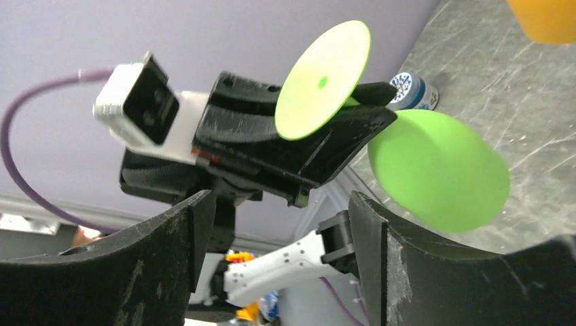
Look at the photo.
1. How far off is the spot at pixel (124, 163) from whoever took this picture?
24.2cm
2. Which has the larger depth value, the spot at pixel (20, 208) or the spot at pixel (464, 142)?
the spot at pixel (20, 208)
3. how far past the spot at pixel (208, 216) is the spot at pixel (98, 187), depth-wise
47.9cm
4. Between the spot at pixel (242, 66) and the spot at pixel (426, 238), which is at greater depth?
the spot at pixel (242, 66)
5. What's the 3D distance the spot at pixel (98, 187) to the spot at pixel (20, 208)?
13.3cm
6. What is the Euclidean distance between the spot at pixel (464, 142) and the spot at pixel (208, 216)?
17.5cm
